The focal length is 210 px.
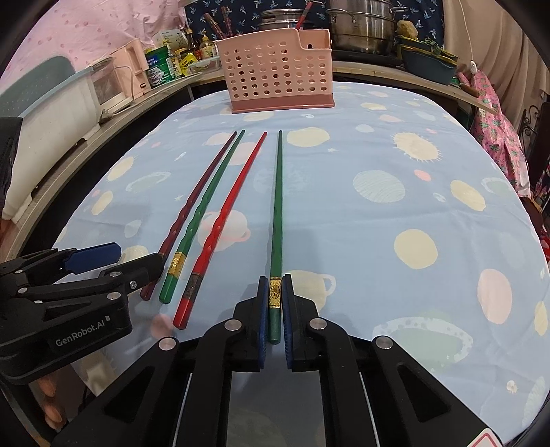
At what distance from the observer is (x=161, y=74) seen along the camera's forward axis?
62.6 cm

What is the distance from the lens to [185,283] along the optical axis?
139 millimetres

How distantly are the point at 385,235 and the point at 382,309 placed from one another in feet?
0.184

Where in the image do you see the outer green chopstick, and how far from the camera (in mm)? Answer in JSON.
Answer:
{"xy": [277, 213], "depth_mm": 167}

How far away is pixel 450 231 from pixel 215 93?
0.662m

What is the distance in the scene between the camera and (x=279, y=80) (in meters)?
0.285

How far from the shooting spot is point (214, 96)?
0.485 metres

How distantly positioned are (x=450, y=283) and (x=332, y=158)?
162 mm

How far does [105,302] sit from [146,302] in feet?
0.243

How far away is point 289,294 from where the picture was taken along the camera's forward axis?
0.317 ft

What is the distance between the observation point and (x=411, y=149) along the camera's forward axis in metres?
0.205

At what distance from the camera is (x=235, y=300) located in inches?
5.02

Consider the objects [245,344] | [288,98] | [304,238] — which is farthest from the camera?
[288,98]

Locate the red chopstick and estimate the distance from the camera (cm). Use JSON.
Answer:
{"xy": [223, 220], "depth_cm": 17.0}

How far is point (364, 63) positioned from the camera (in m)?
0.572

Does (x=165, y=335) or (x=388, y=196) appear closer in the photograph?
(x=165, y=335)

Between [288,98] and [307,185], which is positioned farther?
[288,98]

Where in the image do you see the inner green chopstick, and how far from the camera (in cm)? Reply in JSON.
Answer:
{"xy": [198, 215], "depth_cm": 17.8}

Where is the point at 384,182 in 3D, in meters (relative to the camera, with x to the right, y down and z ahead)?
(0.100, -0.045, 0.176)

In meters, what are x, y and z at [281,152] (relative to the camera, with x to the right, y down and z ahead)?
(0.005, -0.087, 0.224)
